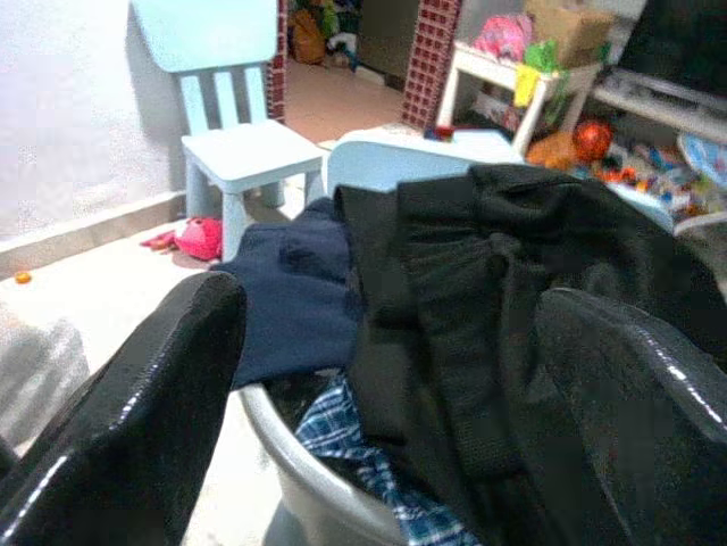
Checking: how far is point (645, 347) from my camera right now? A rough figure will do.
3 in
Checking: how far is the plaid cloth located at (351, 438) from my camera right now? A rough figure will do.
11 in
Checking: how far is the black garment located at (511, 317) from my camera right now? A rough figure will do.
10 in
Checking: how far is point (635, 196) from my camera right now? A rough figure will do.
19 in
